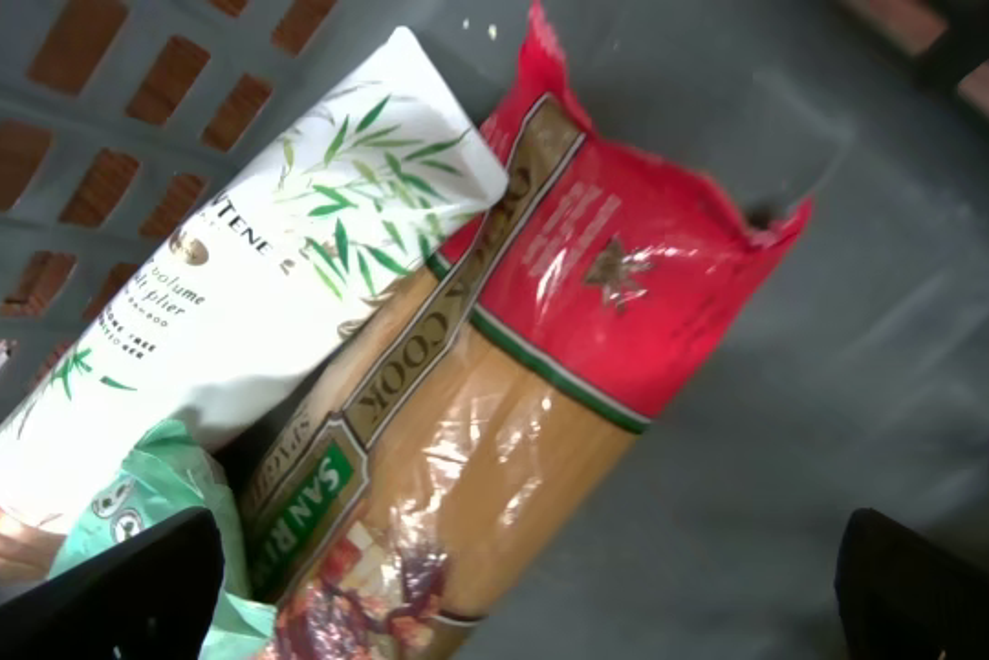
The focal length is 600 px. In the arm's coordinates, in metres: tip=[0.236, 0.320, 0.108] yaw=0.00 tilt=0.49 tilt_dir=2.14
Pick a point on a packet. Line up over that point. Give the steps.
Packet: pixel (478, 406)
Where the gripper would land: (582, 453)
Offset right in the image ≈ -0.026 m
Offset up in the image ≈ 0.012 m
Image right, in the arm's axes = (cos(yaw), sin(yaw)) = (cos(0.00), sin(0.00)) = (1.000, 0.000)
Image up, in the arm's axes = (-sin(yaw), cos(yaw)) = (0.000, 1.000)
Move = offset right · image right + offset up · image up = -0.026 · (1.000, 0.000) + 0.012 · (0.000, 1.000) = (-0.026, 0.012) m
Target = tip + move = (0.236, 0.320) + (-0.026, 0.012) = (0.210, 0.332) m
Distance to move = √((-0.026)² + 0.012²) = 0.029 m
Lined up to begin with (within 0.02 m)? 0.029 ≥ 0.02, so no
